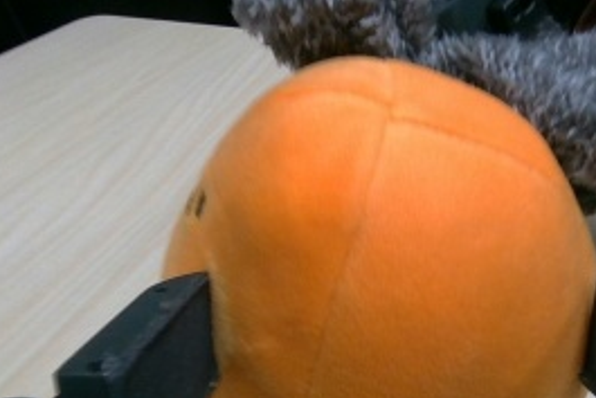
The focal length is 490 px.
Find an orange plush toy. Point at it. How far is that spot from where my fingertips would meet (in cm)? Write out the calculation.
Where the fingertips would meet: pixel (399, 300), depth ≈ 11.4 cm
Orange plush toy: pixel (383, 230), depth ≈ 7.3 cm
Forward = object depth − fingertip depth = 7.3 − 11.4 = -4.1 cm
Right of the fingertips ≈ -0.6 cm
Down from the fingertips ≈ -1.3 cm
Distance = √(forward² + right² + down²) = √((-4.1)² + (-0.6)² + (-1.3)²) = 4.3 cm
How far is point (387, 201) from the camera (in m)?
0.072
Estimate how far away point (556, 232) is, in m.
0.083
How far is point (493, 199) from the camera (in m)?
0.076
